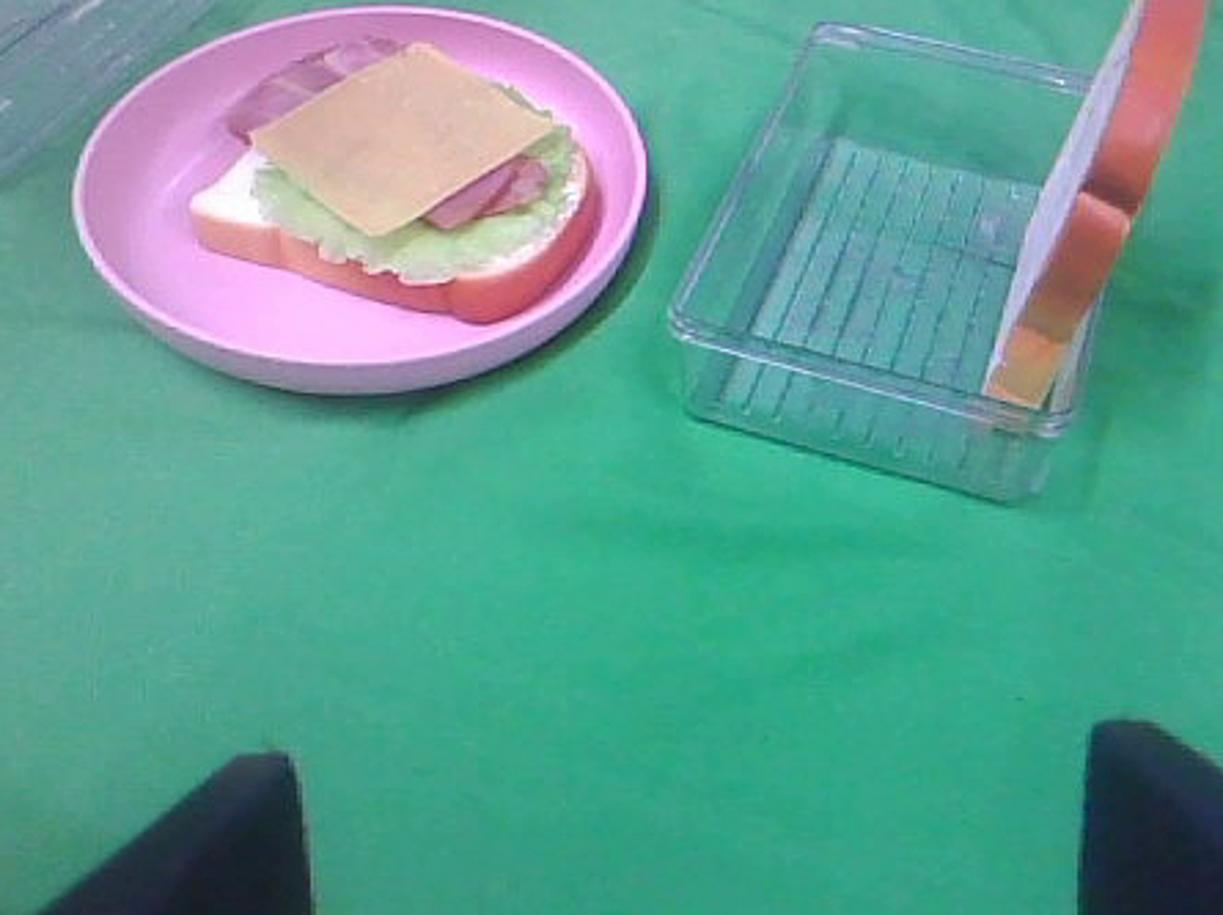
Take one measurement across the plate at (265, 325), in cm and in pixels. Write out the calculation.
Physical size ~ 20.3 cm
Edges: (72, 199), (644, 199)
Apparent size = 644 - 72 = 572 px
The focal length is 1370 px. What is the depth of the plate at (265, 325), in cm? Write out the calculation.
Depth = focal length * physical size / apparent size = 1370 * 20.3 / 572 = 48.6 cm
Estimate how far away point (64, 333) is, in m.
0.487
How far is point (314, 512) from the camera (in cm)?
43.9
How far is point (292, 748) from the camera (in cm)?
38.5
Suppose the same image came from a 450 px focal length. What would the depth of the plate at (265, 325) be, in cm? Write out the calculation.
Depth = focal length * physical size / apparent size = 450 * 20.3 / 572 = 16.0 cm
